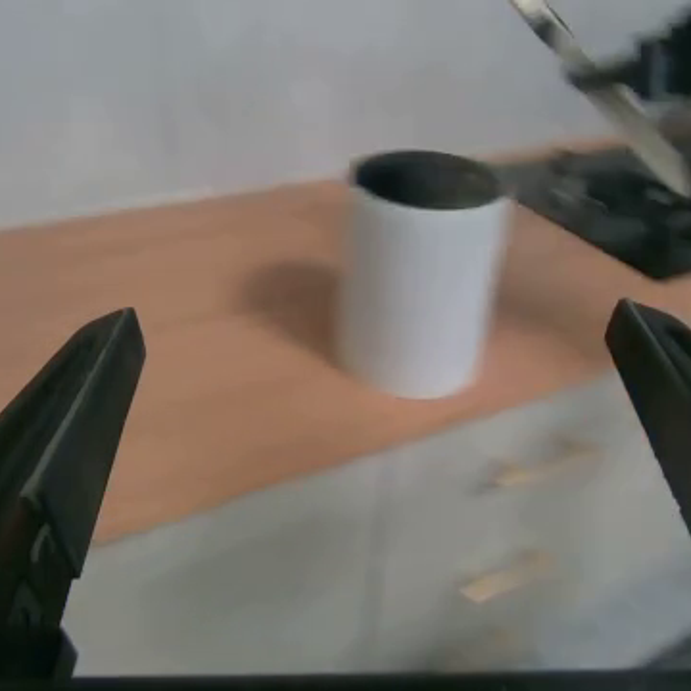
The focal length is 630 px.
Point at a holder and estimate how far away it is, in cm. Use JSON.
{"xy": [423, 281], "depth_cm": 53.4}
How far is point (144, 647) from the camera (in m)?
0.602
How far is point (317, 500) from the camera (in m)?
0.578
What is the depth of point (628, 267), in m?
0.857
